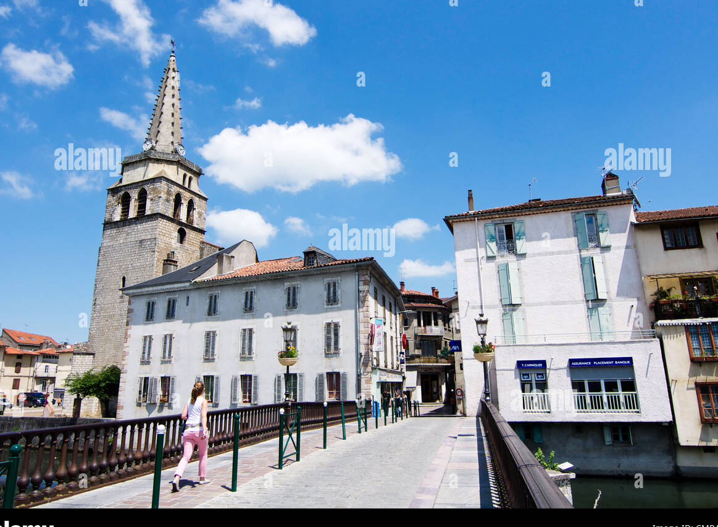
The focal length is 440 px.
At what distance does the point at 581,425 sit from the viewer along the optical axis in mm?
23874

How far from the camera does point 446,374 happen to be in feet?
154

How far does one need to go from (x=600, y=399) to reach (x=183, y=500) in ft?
75.9

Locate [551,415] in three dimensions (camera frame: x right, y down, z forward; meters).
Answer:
(10.32, 8.18, 23.52)

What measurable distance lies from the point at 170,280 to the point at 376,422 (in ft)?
71.0

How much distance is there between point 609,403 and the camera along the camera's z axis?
75.8ft

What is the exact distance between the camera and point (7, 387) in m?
58.5

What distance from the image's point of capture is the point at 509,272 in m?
28.0

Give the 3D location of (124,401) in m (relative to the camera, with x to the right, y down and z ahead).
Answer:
(-17.04, 10.02, 32.00)

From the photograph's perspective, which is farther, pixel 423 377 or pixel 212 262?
pixel 423 377

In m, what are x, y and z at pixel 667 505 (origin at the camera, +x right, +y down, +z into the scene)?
(14.56, 11.40, 20.54)

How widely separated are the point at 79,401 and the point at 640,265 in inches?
1728

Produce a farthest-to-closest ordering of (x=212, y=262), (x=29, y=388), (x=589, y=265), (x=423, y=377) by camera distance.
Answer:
(x=29, y=388) > (x=423, y=377) > (x=212, y=262) > (x=589, y=265)

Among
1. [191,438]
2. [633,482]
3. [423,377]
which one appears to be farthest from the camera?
[423,377]

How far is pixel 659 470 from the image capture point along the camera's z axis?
906 inches

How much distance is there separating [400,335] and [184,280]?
57.6 ft

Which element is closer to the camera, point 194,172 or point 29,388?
point 194,172

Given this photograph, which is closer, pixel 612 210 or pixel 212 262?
pixel 612 210

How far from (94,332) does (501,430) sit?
147 ft

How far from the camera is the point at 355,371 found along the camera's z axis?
2572 cm

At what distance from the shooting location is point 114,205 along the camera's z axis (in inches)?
1838

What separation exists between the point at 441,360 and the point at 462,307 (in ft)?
59.2

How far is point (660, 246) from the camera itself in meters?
27.0
